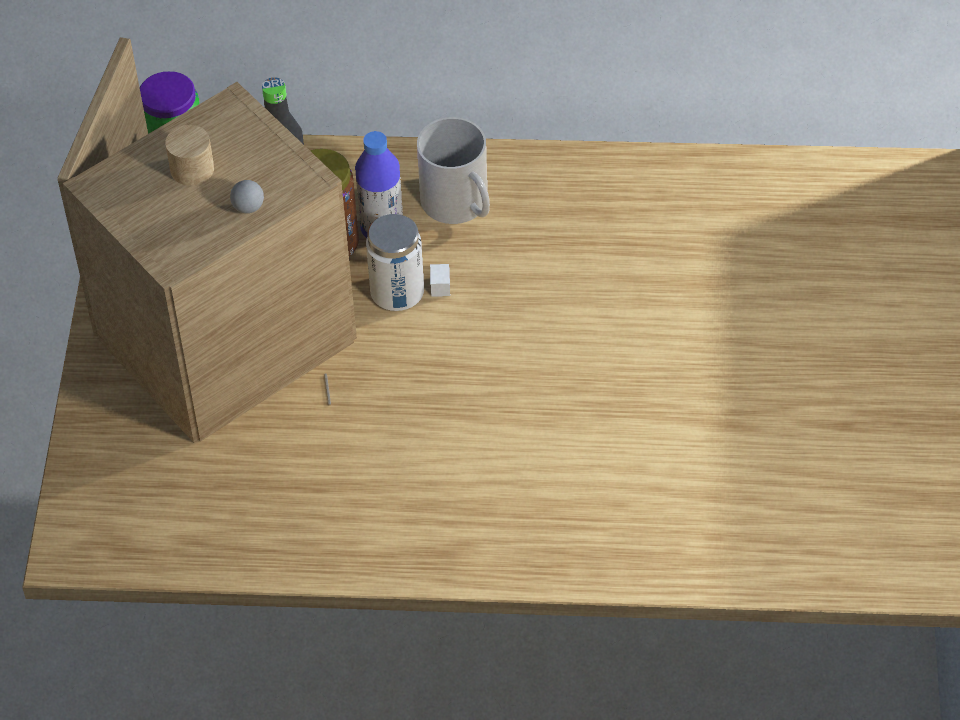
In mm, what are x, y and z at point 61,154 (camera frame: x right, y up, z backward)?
(-716, 352, -4340)

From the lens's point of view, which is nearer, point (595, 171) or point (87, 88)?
point (595, 171)

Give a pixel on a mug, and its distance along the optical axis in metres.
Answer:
(453, 170), 3.315 metres

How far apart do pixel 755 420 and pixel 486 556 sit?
39.3 cm

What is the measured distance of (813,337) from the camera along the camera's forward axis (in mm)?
3272

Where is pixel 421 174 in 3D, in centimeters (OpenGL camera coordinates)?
(-7.7, 24.6, -335.9)

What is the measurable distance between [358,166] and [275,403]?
330 mm

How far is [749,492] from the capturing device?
312.9cm

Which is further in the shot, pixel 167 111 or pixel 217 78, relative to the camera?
pixel 217 78

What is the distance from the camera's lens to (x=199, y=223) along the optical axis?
300.6cm

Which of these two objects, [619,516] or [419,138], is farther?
[419,138]

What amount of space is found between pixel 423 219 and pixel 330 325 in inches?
10.31

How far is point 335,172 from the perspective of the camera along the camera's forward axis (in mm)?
3265

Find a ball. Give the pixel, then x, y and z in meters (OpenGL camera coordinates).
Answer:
(246, 196), at (-0.275, 0.192, -2.983)

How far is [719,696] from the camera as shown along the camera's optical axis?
3.67 meters

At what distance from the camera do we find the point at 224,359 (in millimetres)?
3113

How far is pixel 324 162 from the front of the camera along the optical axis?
327.6 cm

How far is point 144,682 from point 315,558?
728 mm

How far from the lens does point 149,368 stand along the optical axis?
3174 mm
